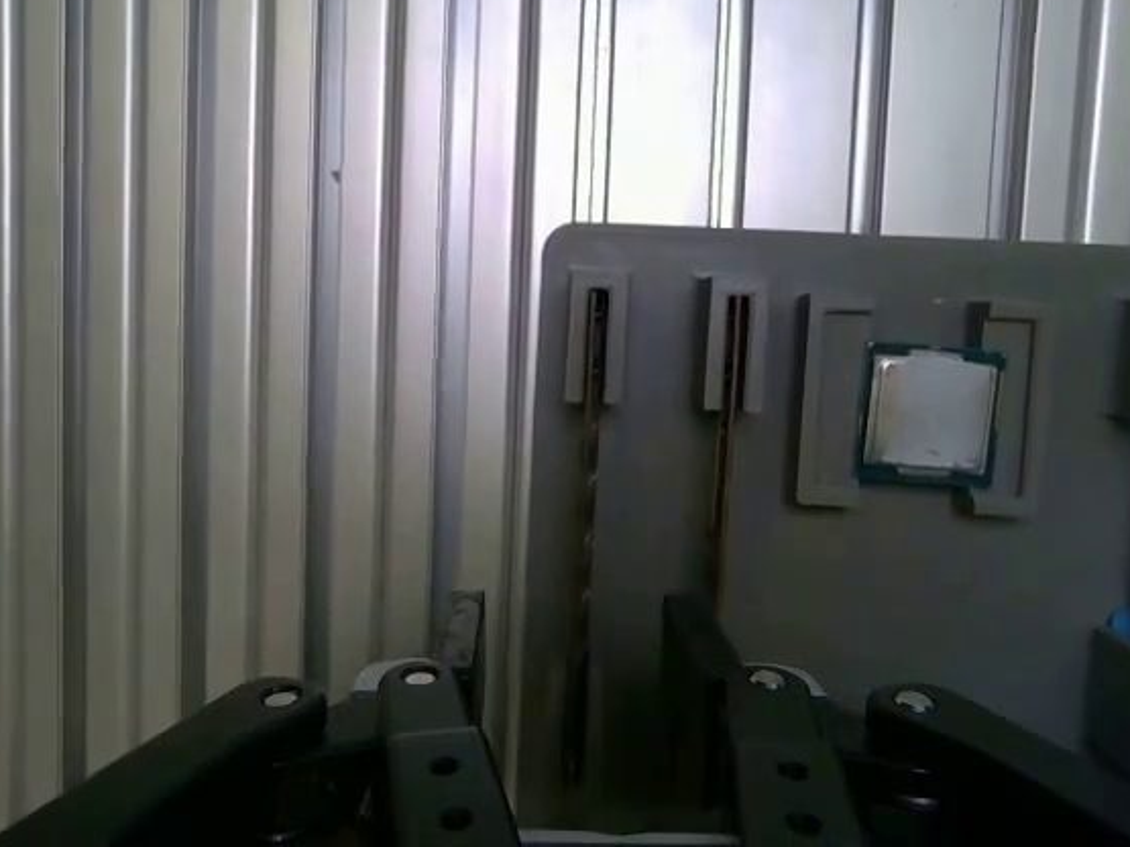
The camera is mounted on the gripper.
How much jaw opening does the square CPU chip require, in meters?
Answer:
0.035 m
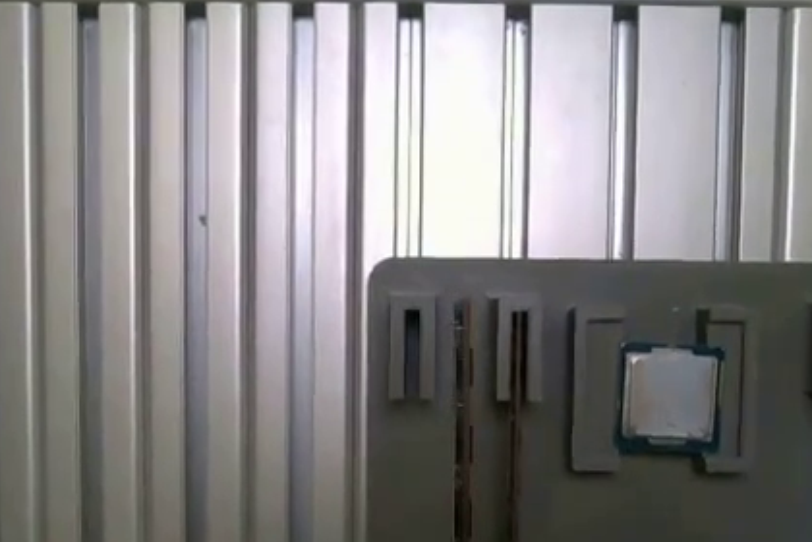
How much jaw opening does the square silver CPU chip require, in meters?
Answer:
0.034 m
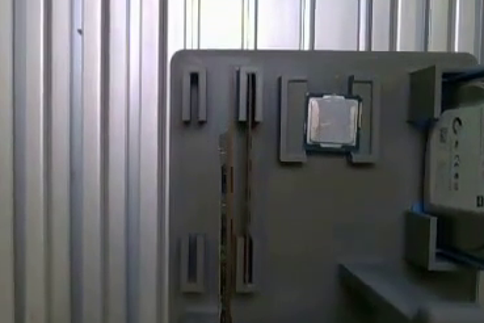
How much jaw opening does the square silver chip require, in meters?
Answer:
0.033 m
